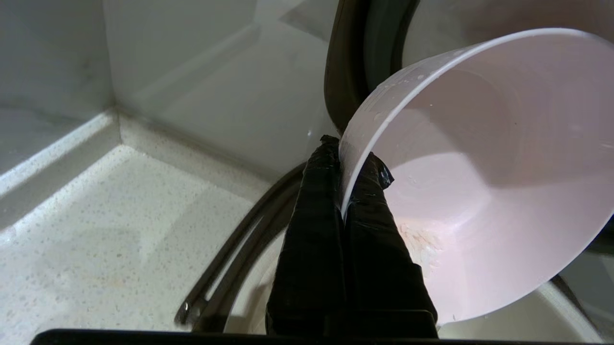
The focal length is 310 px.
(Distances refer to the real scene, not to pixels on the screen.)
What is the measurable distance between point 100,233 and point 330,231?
30.2cm

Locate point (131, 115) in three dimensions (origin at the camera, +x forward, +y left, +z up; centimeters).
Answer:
(37.4, 21.2, 7.5)

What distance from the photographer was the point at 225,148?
0.369 m

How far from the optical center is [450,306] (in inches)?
5.80

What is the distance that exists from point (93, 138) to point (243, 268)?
0.943ft

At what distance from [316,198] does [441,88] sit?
3.78 inches

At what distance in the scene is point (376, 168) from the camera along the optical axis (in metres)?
0.113

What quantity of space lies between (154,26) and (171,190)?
172 millimetres

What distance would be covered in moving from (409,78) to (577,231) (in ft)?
0.366

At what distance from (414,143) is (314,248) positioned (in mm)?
109

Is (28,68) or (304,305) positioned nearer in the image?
(304,305)

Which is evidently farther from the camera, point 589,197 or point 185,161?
point 185,161

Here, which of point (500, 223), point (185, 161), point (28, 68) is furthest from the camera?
point (185, 161)

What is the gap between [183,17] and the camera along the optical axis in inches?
11.28

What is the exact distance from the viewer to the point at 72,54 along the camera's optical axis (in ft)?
0.946

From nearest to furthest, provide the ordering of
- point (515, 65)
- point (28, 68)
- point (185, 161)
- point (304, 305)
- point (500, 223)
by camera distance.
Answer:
point (304, 305) → point (515, 65) → point (500, 223) → point (28, 68) → point (185, 161)

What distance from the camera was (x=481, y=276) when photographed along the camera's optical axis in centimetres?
15.7

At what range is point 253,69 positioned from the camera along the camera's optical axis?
30.0 cm

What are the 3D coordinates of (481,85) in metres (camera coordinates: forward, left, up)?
(0.149, -0.084, 0.044)

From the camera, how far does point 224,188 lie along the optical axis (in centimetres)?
38.1

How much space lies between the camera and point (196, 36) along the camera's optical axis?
29.4 cm

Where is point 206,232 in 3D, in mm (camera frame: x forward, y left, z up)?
(335, 108, -60)

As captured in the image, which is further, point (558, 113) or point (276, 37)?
point (276, 37)
